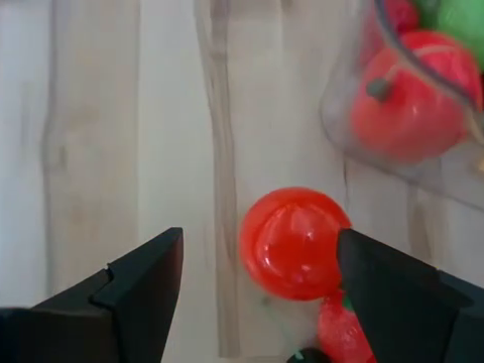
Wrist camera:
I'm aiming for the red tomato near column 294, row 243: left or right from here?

right

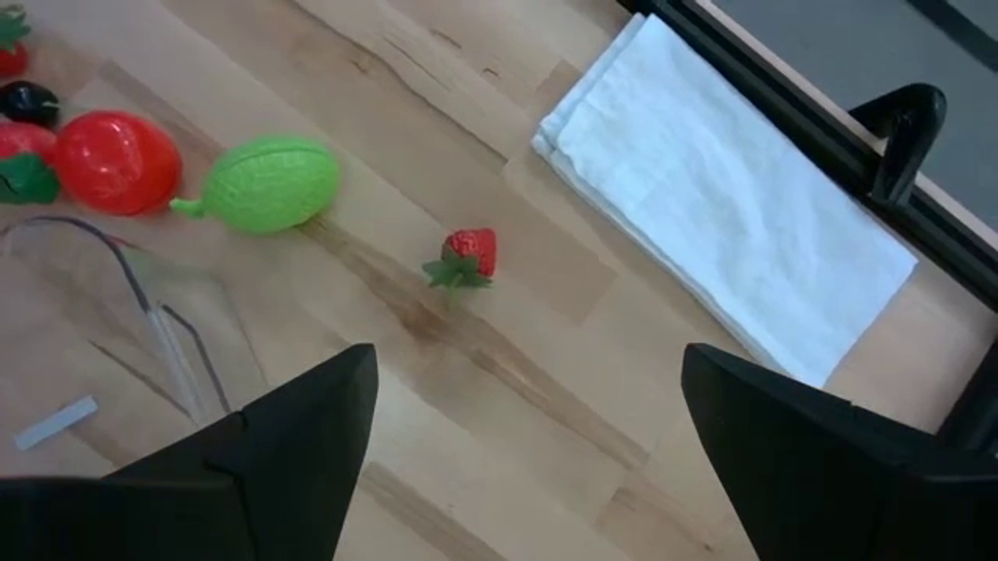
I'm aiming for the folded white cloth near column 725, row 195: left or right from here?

right

